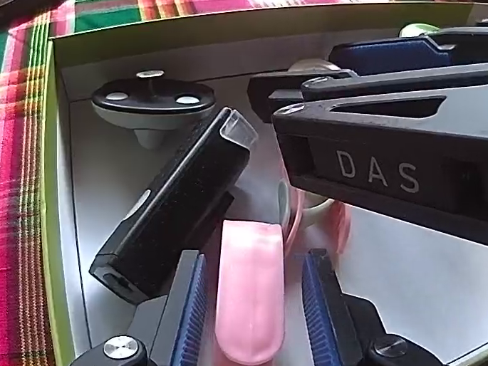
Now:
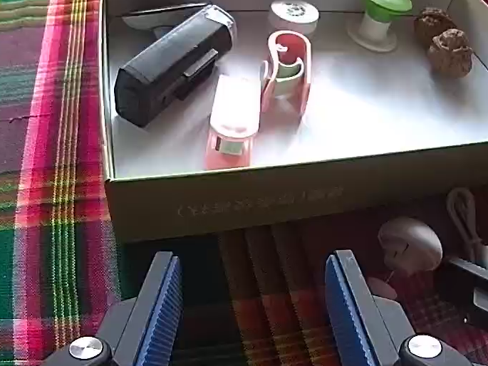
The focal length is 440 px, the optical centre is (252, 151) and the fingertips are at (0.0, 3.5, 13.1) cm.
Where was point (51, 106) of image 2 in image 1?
[7, 256]
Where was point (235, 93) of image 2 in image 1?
[247, 277]
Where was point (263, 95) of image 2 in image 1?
[286, 240]
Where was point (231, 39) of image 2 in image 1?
[248, 160]
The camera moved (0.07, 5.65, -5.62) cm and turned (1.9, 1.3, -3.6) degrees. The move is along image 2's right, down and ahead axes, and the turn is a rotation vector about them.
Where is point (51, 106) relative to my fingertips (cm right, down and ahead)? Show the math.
Same point in image 1: (7, 256)
Lens distortion: too large to triangulate
Depth by eye: about 18.7 cm
Right of the camera: about -9.3 cm
Down from the camera: about -2.1 cm
Offset = (right, down, depth) - fingertips = (-9.3, -2.1, 18.7) - (0.0, 3.5, 13.1) = (-9.3, -5.6, 5.6) cm
Between the fingers? no
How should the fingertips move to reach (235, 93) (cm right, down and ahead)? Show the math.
Same point in image 1: (247, 277)
Lens distortion: small
Without the rotation = (247, 277) rotated by (-1.9, -1.3, 3.6) degrees = (228, 292)
Disparity in y = 292 - 93 = 199 px
Pixels from centre = 292 - 151 = 141 px
Depth = (focal length * move down - pixels from centre * move ahead) / disparity = (440 * 5.65 - 141 * (-5.62)) / 199 = (2486 - (-792.42)) / 199 = 3278.42 / 199 = 16.5 cm
Right of the camera = (x - centre x) * depth / focal length = (235 - 252) * 16.5 / 440 = -0.6 cm
Down from the camera = (y - centre y) * depth / focal length = (93 - 151) * 16.5 / 440 = -2.2 cm
Offset = (right, down, depth) - fingertips = (-0.6, -2.2, 16.5) - (0.0, 3.5, 13.1) = (-0.6, -5.7, 3.4) cm
Between the fingers? no
